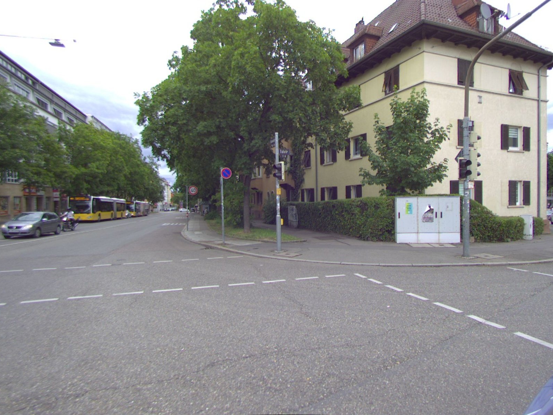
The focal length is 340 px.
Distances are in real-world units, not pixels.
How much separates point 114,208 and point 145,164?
3238 cm

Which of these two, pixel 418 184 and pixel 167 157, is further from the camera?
pixel 167 157

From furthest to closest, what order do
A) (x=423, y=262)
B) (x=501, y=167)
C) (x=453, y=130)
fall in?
(x=501, y=167) → (x=453, y=130) → (x=423, y=262)

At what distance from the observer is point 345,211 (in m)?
15.2

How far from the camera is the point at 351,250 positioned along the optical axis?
10992mm

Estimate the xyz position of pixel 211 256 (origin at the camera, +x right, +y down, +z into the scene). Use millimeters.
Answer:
(-2081, 1532, 11230)

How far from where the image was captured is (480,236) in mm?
12750

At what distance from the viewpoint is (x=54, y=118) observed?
181ft

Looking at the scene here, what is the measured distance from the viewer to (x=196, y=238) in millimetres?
17026

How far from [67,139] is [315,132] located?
142 ft

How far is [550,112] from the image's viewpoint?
1897 cm

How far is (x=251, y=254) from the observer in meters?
11.4

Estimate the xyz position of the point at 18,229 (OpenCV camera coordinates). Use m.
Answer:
(-14.01, 1.14, 19.26)

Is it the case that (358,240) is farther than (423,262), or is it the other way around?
(358,240)

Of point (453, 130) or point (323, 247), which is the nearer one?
point (323, 247)

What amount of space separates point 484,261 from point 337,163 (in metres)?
14.7

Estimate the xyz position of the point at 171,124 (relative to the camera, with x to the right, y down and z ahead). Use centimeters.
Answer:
(-434, -333, 1445)

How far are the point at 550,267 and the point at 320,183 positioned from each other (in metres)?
17.7

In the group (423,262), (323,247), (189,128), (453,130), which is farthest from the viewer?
(453,130)

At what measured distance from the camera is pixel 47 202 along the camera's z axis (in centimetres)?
5277

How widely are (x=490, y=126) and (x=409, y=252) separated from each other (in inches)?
442

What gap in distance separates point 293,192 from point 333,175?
21.9 ft

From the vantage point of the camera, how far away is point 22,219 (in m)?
21.3
